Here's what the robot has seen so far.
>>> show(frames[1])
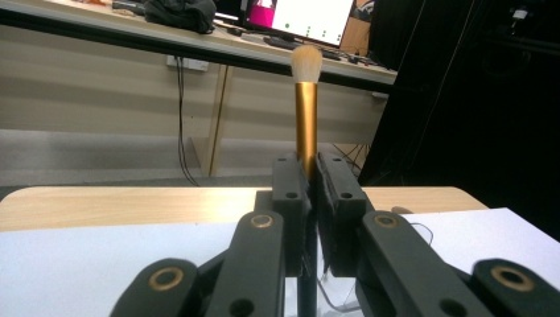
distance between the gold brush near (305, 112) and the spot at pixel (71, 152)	174.2 centimeters.
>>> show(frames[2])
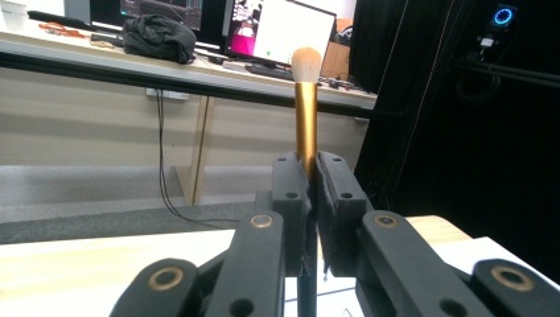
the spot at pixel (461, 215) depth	127.9 centimeters.
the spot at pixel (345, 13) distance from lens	226.9 centimeters.
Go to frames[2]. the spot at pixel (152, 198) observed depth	151.5 centimeters.
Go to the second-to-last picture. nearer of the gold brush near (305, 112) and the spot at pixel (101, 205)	The gold brush near (305, 112).
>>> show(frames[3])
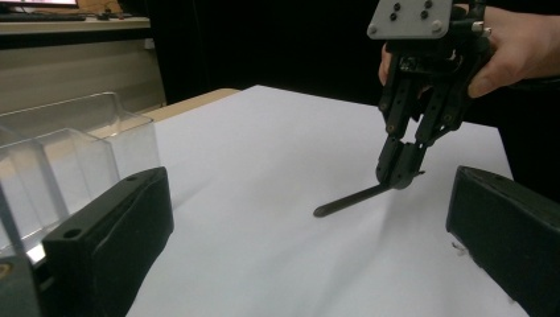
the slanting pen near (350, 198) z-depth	20.8 centimeters.
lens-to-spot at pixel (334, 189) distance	31.8 centimeters.
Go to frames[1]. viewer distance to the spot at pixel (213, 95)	137.7 centimeters.
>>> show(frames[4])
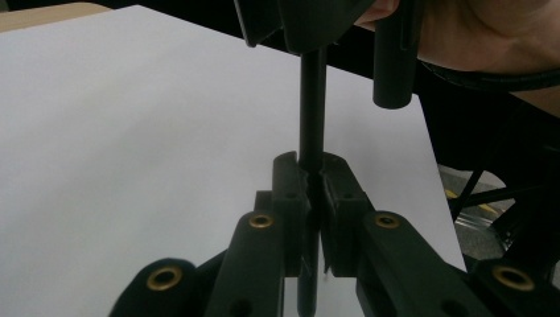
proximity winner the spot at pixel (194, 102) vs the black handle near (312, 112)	The black handle near (312, 112).
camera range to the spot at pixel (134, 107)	26.4 centimeters.
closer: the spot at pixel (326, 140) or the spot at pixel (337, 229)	The spot at pixel (337, 229).
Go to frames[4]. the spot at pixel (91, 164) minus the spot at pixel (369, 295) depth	13.2 centimeters.
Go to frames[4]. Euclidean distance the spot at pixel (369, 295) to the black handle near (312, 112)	5.0 centimeters.
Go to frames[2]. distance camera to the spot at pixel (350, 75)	226.2 centimeters.
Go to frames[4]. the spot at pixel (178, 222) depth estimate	18.2 centimeters.
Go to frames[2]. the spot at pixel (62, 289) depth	28.4 centimeters.
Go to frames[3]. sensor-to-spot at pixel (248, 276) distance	21.1 centimeters.
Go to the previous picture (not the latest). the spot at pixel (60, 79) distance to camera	133.0 centimeters.
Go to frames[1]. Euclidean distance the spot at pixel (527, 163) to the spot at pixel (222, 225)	126.2 centimeters.
